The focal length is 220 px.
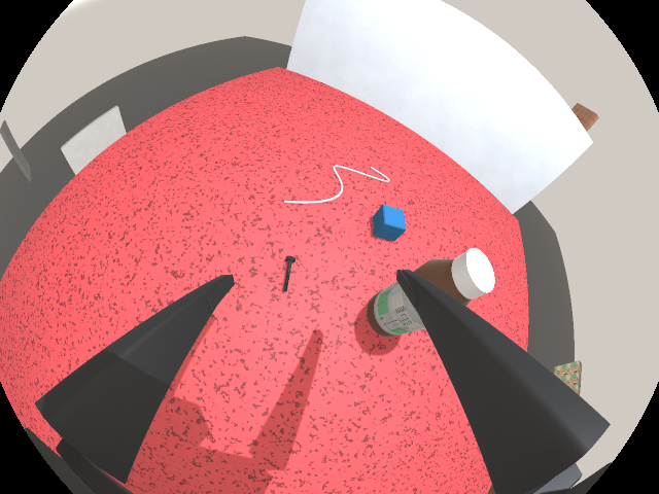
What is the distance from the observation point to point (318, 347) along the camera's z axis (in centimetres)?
17.8

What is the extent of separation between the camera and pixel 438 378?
192 mm

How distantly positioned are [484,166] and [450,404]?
0.551 meters

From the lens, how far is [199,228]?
19.4cm

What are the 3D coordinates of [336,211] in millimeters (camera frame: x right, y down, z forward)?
(8, -41, 254)

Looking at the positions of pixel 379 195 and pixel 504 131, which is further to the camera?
pixel 504 131

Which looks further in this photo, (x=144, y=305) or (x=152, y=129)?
(x=152, y=129)

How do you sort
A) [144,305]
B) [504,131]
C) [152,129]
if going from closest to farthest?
[144,305], [152,129], [504,131]

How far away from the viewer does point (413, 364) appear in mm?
193

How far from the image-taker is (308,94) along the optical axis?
1.277 feet

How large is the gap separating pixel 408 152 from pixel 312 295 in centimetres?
33.3

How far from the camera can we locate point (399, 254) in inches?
9.93

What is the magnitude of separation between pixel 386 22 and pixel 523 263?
62.6 cm

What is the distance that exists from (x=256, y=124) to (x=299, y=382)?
342 millimetres

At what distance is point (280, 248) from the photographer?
8.32 inches

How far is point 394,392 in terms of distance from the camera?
0.572ft

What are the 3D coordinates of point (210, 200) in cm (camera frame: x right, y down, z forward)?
(-12.8, -5.1, 21.2)

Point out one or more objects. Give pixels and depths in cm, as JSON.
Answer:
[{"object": "bottle", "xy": [445, 274], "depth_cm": 12.6}, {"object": "block", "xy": [388, 222], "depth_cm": 23.1}, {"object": "bolt", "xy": [288, 269], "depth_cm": 19.7}]
